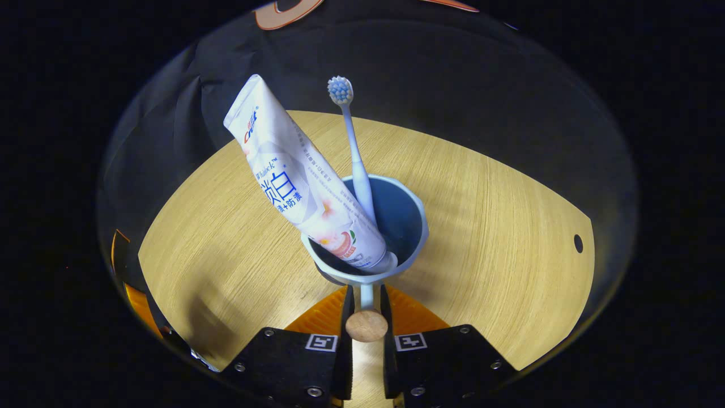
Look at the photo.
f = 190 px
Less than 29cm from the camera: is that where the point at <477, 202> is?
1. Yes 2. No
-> 1
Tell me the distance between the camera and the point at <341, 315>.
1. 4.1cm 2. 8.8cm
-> 2
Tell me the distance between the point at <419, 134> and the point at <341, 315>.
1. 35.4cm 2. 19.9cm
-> 1
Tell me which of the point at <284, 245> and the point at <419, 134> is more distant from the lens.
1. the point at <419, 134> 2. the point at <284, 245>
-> 1
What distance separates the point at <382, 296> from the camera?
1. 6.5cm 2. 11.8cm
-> 2
